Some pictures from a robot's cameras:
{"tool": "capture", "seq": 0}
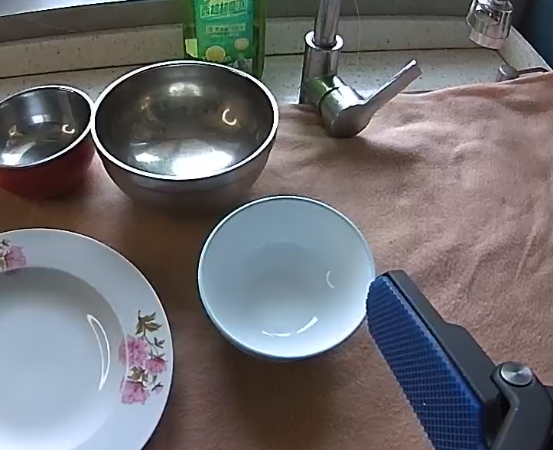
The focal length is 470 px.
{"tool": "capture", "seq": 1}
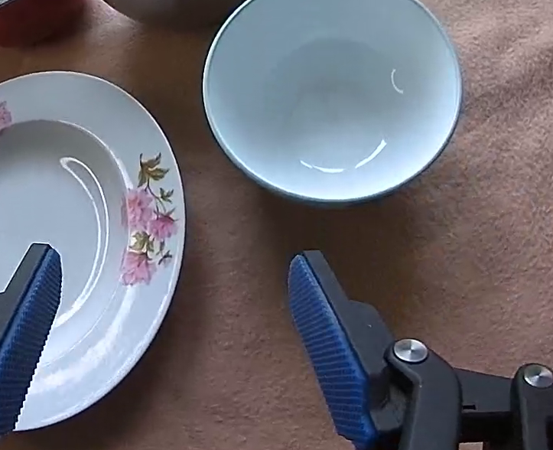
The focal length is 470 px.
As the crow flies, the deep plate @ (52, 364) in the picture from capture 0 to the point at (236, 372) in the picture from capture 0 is 12 cm.
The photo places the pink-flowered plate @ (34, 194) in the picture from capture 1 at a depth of 24 cm.
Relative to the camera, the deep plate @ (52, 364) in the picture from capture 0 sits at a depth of 28 cm.
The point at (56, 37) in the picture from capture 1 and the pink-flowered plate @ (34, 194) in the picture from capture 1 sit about 13 cm from each other.
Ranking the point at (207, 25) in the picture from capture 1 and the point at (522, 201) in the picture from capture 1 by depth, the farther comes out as the point at (207, 25) in the picture from capture 1.
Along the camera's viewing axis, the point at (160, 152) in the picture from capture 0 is 37 cm out.
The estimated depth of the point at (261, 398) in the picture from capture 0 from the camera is 30 cm.
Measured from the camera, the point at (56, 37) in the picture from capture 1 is 29 cm away.
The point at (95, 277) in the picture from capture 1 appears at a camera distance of 22 cm.
